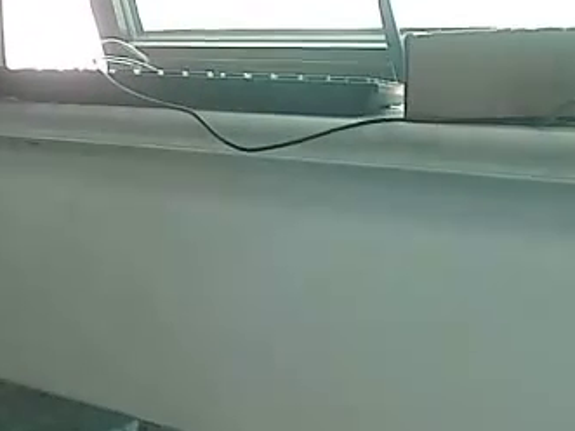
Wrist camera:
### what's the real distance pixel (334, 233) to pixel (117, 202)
roughly 19.8 cm

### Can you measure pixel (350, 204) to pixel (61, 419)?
roughly 32.3 cm

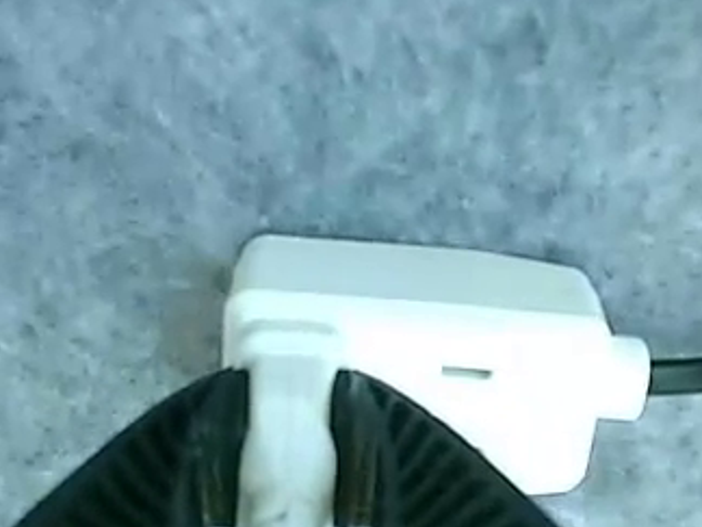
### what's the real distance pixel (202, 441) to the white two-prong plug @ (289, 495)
roughly 1.2 cm

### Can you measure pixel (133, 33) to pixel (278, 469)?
roughly 7.3 cm

